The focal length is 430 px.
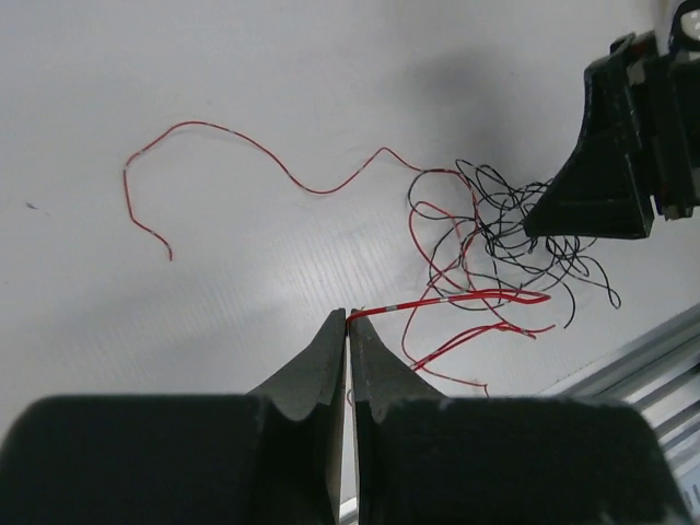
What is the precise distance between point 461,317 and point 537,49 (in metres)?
0.250

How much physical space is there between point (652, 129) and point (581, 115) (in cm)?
20.1

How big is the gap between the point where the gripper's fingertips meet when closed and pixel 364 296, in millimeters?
174

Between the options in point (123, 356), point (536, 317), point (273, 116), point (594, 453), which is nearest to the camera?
point (594, 453)

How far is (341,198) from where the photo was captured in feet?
1.058

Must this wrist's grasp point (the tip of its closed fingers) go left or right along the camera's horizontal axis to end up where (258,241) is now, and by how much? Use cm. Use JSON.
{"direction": "left", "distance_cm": 5.6}

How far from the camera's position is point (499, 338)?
34.5cm

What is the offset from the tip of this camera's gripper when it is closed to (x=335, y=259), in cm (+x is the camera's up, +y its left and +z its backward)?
(2.9, 0.1, -16.9)

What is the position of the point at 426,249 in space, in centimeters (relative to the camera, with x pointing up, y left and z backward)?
(2.0, -6.9, -33.5)

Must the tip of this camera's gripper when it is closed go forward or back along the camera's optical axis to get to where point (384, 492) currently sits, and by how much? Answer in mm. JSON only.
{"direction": "back", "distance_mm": 108}

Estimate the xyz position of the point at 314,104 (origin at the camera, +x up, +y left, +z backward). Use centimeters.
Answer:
(13.0, 1.8, -32.2)

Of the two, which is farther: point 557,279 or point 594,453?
point 557,279

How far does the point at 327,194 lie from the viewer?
32.0 centimetres

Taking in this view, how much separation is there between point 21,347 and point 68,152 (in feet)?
0.426

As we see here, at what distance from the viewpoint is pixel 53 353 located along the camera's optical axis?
0.276m

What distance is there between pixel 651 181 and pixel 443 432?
24.8 centimetres

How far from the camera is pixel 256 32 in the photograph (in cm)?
31.4

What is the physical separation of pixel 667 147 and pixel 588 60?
240 millimetres

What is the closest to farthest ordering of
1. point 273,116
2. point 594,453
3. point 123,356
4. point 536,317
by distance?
1. point 594,453
2. point 123,356
3. point 273,116
4. point 536,317

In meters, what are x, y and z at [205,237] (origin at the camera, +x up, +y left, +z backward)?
(0.026, 0.093, -0.300)

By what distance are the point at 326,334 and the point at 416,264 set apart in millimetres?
229

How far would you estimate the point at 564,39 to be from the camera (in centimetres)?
37.5

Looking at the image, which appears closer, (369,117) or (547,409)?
(547,409)

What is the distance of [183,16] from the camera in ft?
0.995

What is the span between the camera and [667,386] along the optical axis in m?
0.382

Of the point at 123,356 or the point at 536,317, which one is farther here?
the point at 536,317

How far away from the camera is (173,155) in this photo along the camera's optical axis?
29.8 centimetres
